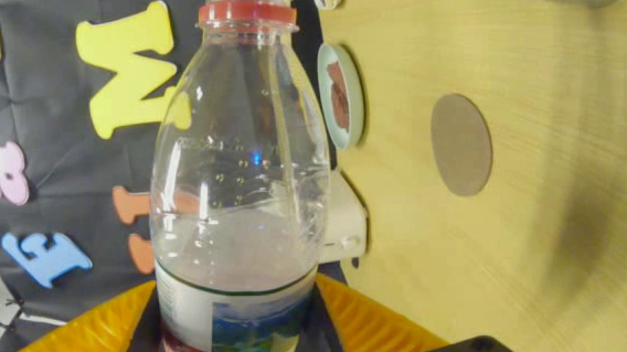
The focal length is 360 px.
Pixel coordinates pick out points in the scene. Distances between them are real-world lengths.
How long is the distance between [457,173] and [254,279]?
11.06 inches

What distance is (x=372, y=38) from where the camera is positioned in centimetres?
47.8

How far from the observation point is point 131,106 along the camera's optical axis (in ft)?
2.710

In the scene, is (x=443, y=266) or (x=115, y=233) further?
(x=115, y=233)

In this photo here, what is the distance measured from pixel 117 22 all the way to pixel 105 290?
3.294 feet

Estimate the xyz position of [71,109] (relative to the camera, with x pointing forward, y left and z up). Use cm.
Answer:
(83.4, 67.2, 20.4)

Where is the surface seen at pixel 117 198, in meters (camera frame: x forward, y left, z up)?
(0.919, 0.548, -0.084)

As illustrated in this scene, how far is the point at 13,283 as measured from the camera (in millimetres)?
1085

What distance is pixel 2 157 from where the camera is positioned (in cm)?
88.8

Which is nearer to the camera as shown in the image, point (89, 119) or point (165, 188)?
point (165, 188)

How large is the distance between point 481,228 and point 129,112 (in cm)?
85.4

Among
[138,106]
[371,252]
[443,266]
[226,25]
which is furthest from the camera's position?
[138,106]

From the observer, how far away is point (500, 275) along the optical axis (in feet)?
0.887

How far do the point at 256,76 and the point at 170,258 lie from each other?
0.216 feet

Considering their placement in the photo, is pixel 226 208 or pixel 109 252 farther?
pixel 109 252

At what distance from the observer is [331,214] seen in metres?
0.601

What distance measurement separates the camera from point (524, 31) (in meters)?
0.198

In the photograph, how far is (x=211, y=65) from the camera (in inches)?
3.65

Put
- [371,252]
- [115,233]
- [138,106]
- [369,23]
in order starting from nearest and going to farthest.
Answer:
[369,23], [371,252], [138,106], [115,233]

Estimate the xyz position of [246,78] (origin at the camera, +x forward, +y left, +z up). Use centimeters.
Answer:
(9.3, 1.7, 3.0)

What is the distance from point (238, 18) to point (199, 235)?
0.232 feet

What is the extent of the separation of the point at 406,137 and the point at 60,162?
3.204ft

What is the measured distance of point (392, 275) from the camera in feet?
1.850
